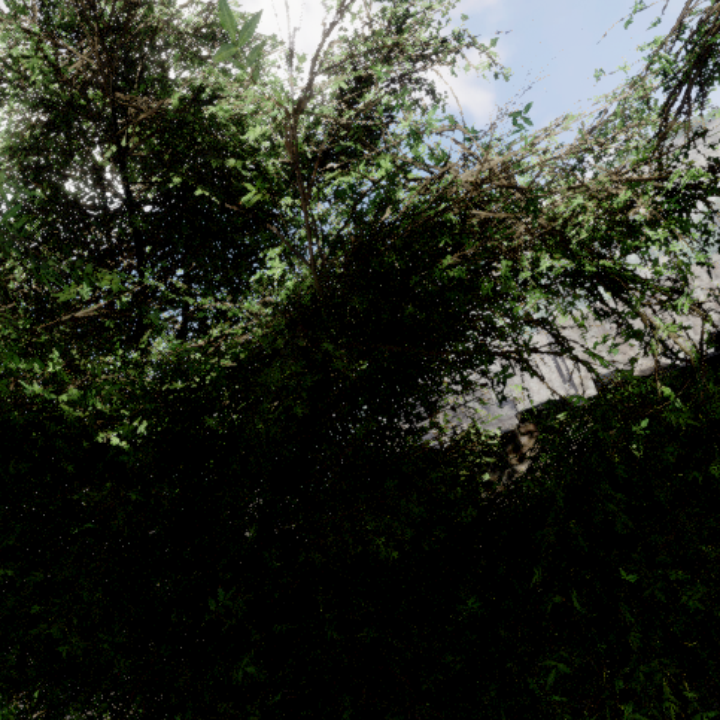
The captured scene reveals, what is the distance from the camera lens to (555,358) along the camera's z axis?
129 ft

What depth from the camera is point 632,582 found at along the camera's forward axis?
2.19m

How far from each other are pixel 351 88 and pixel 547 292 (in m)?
3.95

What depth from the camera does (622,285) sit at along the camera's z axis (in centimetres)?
268

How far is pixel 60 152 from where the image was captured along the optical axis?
386 cm

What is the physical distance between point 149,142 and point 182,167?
14.6 inches

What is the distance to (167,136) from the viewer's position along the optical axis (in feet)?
14.4

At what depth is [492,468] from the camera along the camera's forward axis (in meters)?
8.30

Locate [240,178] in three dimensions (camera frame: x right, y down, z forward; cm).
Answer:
(-114, -172, 445)

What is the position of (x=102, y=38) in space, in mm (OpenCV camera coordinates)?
(-1861, -2310, 3314)

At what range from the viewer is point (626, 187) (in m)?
2.88

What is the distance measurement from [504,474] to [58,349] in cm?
791

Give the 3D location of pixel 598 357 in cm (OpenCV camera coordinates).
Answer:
(114, -1, 238)

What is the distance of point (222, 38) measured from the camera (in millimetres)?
6363

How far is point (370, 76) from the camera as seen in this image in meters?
5.62
